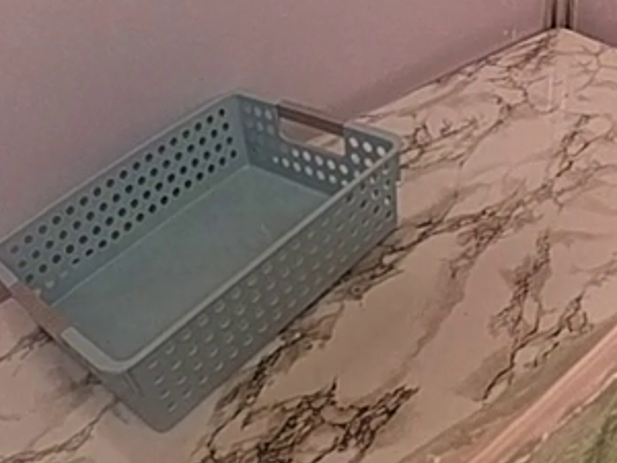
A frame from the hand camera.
Question: Depth of pixel (x=107, y=169) from the viewer? A rough figure will do. Reply in plain English.
Answer: The camera is separated from pixel (x=107, y=169) by 59 cm.

Question: What's the distance from my viewpoint to pixel (x=570, y=29)? A rough figure will do. Reply in plain English.
Answer: From the lens, pixel (x=570, y=29) is about 91 cm away.

Question: From the camera's point of view, is pixel (x=128, y=99) more than 42 cm away?
Answer: yes

Question: camera to pixel (x=132, y=363) distance pls
A rough figure will do. Reply in plain English.
Answer: The distance from the camera to pixel (x=132, y=363) is 41 cm.

Question: Estimate how far from the lens pixel (x=171, y=3) is. A rough figure will do. Reply in plain English.
Answer: The camera is separated from pixel (x=171, y=3) by 60 cm.

Question: Please determine how far apart pixel (x=393, y=282) and pixel (x=13, y=381) are. A rough figure will do. Reply in plain English.
Answer: A string stretched from pixel (x=393, y=282) to pixel (x=13, y=381) would measure 32 cm.

